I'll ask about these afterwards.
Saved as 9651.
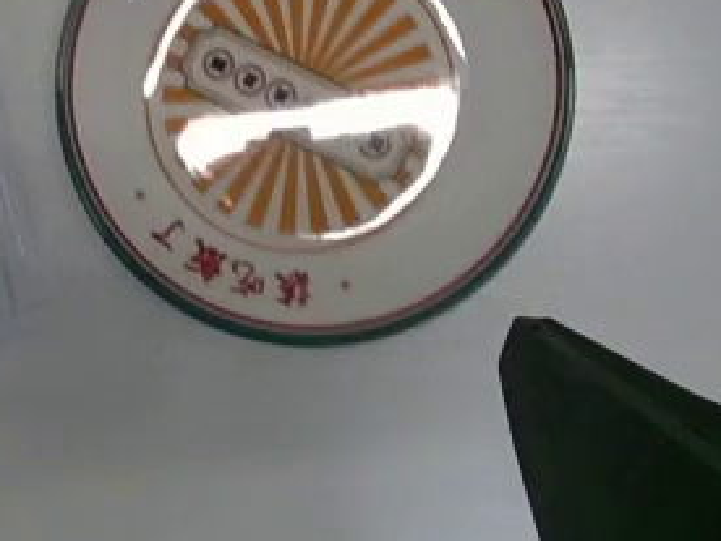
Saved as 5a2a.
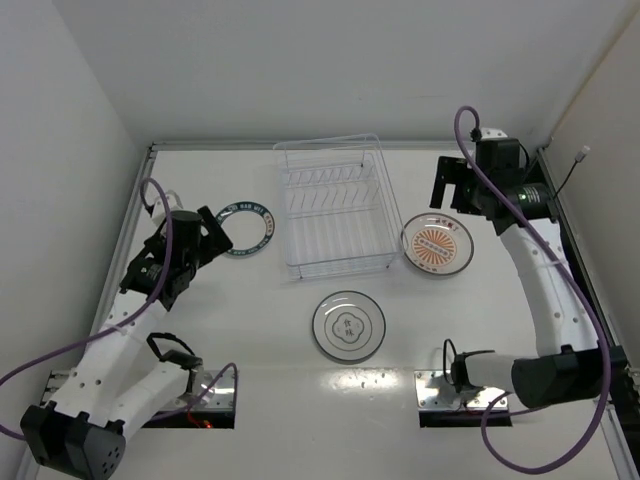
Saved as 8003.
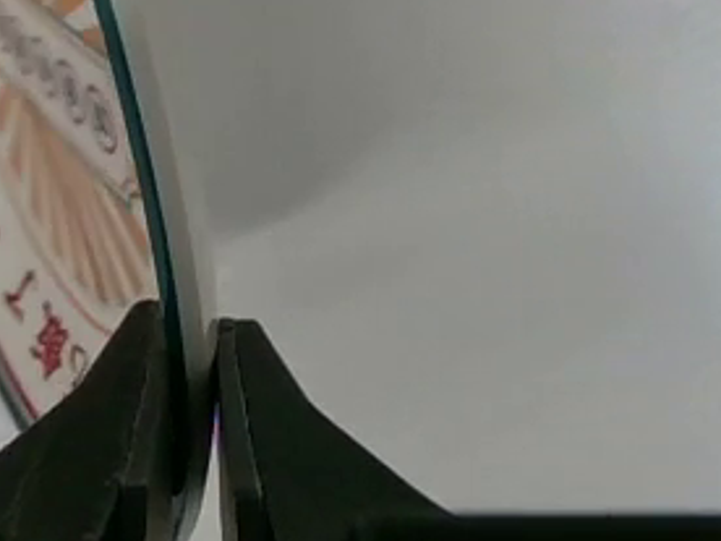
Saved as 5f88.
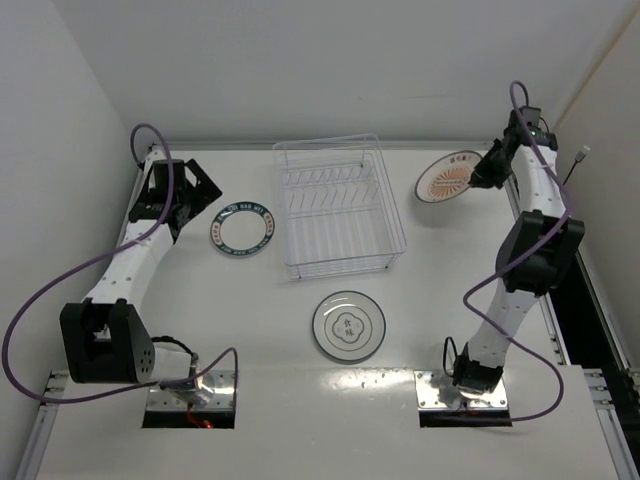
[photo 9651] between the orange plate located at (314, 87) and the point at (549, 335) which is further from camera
The orange plate located at (314, 87).

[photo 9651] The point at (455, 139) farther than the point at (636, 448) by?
312 mm.

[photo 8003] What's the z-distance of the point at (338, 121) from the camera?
307 mm.

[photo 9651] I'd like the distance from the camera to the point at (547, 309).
435 mm.

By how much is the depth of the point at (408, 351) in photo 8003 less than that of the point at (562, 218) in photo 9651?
92 mm.

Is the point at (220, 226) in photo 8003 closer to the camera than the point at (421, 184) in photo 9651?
Yep.

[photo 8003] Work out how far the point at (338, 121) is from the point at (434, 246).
49 mm.

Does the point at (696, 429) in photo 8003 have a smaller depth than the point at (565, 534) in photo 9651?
Nope.

